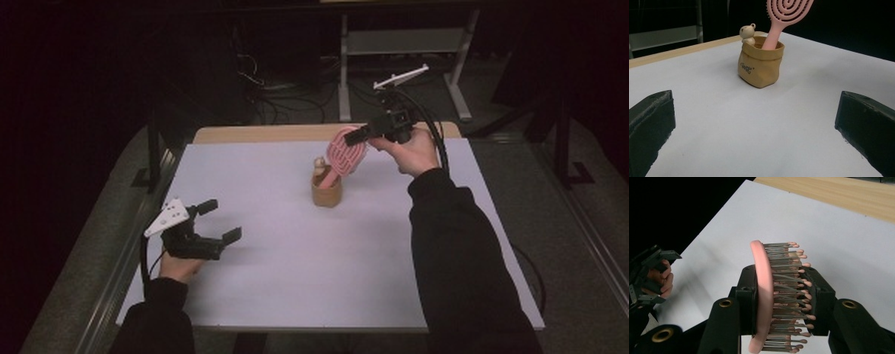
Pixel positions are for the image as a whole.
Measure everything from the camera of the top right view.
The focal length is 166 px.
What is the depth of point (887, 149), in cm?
6.0
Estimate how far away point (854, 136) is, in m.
0.071
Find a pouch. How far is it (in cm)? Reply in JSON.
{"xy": [760, 62], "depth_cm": 28.6}
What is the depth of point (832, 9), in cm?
76.6
